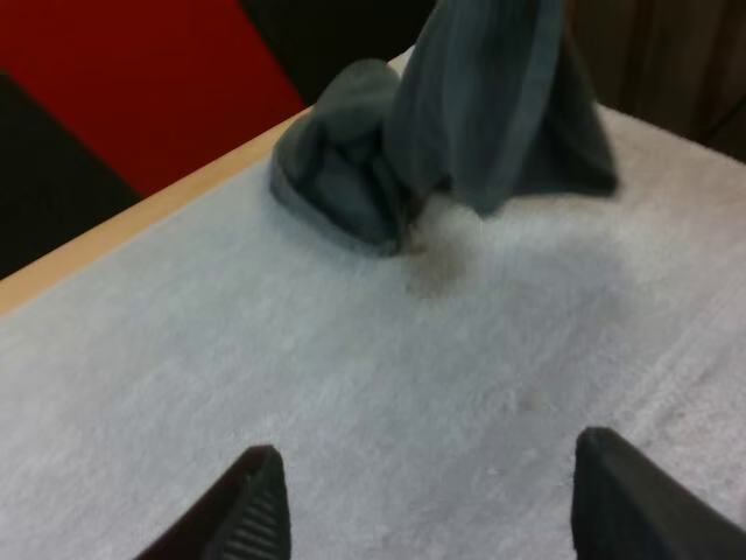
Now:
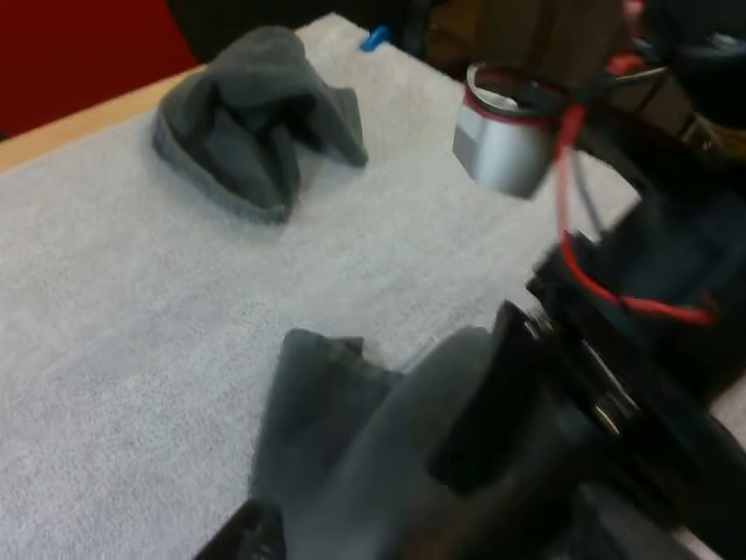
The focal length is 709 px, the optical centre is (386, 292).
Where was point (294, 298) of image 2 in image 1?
[412, 327]
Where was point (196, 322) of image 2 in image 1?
[323, 359]
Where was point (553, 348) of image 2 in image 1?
moved
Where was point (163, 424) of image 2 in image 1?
[302, 459]
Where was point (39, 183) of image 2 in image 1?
[172, 240]
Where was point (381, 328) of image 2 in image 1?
[501, 350]
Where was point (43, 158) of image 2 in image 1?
[174, 215]
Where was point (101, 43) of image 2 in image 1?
[215, 97]
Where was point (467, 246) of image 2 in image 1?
[583, 258]
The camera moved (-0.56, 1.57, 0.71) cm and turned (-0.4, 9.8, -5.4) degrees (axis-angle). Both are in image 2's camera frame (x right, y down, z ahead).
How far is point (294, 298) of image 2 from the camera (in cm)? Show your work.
In image 1: (412, 327)
Lens distortion: small
Corrected for the turn = (412, 327) rotated by (0.4, -9.8, 5.4) degrees = (287, 319)
Parallax in y = 319 − 298 = 21 px
Pixels from centre = 319 − 292 = 27 px
Depth = (focal length × move down − pixels from centre × move ahead) ÷ parallax = (709 × 1.57 − 27 × 0.71) ÷ 21 = (1113.13 − 19.17) ÷ 21 = 1093.96 ÷ 21 = 52.1 cm
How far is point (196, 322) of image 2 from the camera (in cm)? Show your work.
In image 1: (323, 359)
Lens distortion: small
Corrected for the turn = (323, 359) rotated by (0.4, -9.8, 5.4) degrees = (192, 344)
Parallax in y = 344 − 322 = 22 px
Pixels from centre = 344 − 292 = 52 px
Depth = (focal length × move down − pixels from centre × move ahead) ÷ parallax = (709 × 1.57 − 52 × 0.71) ÷ 22 = (1113.13 − 36.92) ÷ 22 = 1076.21 ÷ 22 = 48.9 cm
